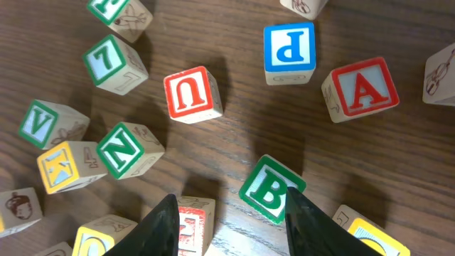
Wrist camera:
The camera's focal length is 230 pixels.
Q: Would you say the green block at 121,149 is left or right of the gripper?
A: Left
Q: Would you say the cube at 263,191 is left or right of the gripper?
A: Right
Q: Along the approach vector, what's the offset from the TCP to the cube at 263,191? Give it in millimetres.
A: 35mm
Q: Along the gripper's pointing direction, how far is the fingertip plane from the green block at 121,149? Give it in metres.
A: 0.064m
